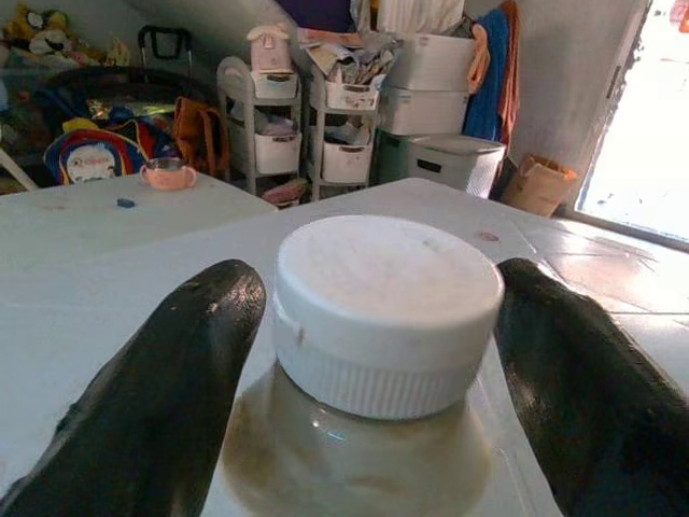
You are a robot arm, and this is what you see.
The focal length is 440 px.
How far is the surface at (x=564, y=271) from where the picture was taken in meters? The surface at (x=564, y=271) sits about 0.430 metres away.
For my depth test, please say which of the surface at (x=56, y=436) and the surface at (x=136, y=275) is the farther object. That's the surface at (x=136, y=275).
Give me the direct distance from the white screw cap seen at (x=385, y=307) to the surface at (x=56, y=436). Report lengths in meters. That's roughly 0.050 metres.
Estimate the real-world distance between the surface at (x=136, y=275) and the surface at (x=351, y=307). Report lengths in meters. Somewhere around 0.322 metres.
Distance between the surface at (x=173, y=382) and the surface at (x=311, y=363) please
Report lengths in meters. My estimate is 0.019 metres.
